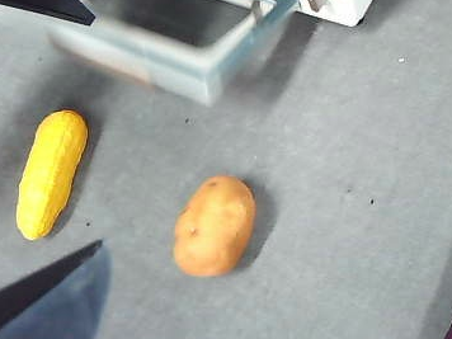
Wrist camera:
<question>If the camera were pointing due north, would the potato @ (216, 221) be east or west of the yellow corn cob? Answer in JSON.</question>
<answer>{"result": "east"}</answer>
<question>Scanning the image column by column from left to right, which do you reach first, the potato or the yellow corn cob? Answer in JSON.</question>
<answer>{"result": "the yellow corn cob"}</answer>
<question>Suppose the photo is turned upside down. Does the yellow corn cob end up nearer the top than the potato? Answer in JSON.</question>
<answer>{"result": "no"}</answer>
